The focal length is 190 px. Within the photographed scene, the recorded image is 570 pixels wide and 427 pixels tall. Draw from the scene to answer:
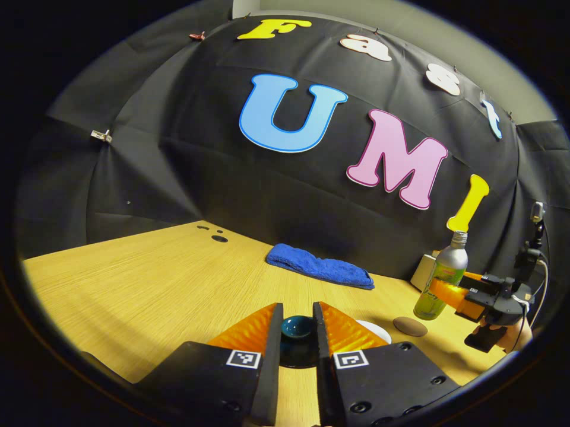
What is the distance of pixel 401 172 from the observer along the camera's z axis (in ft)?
1.98

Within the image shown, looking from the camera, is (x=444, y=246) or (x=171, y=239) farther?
(x=444, y=246)

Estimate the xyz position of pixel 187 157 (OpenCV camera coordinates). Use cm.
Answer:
(-37.3, -24.1, 63.5)

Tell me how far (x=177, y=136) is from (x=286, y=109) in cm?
42.5

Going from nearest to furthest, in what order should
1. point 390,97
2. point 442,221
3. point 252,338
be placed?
point 252,338 < point 390,97 < point 442,221

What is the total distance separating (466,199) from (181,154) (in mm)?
1238

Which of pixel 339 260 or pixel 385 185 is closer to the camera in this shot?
pixel 385 185

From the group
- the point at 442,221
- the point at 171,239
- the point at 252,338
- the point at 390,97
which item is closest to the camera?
the point at 252,338

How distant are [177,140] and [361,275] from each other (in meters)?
0.87

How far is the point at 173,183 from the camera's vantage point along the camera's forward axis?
0.66 meters

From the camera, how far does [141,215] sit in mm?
611

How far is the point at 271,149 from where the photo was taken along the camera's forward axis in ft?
2.06

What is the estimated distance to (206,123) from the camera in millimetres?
595

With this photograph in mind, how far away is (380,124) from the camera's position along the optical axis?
571 mm

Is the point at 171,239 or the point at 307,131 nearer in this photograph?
the point at 171,239

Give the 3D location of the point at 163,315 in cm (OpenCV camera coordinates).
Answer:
(-16.5, 14.9, 17.8)

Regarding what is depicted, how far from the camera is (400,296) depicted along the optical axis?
0.51 meters

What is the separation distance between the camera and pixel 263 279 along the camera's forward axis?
426 mm

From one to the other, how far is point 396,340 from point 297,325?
302 millimetres

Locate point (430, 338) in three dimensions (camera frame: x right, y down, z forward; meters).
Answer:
(0.312, 0.317, 0.233)

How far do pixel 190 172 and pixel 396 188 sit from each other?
77.7 cm

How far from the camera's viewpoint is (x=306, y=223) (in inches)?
27.15

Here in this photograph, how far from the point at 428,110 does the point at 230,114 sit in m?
0.83
